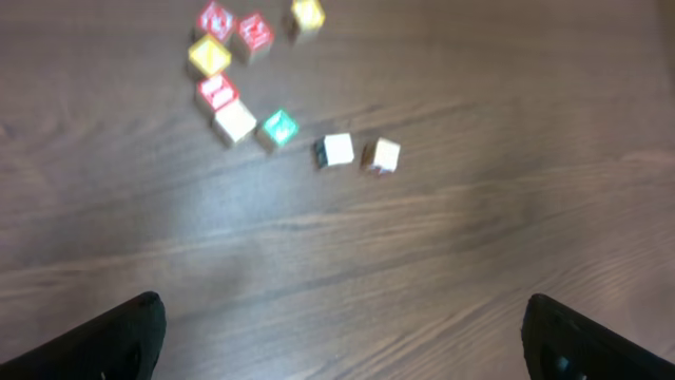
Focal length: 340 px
Q: For the red-and-white block at column 216, row 20, what's the left/right correction for the gripper?
A. left: 4.7 inches
B. right: 4.7 inches
A: A
Q: Left of the end effector or right of it, where's the green block at column 280, row 127?
A. left
B. right
A: A
Q: With 5 inches more along my pointing direction, would I still be short of the red-and-white block at column 216, row 20?
A. Yes
B. No
A: A
Q: Which one, up or down in the camera frame, makes the tool point straight at the red-and-white block at column 216, row 20?
A. down
B. up
A: B
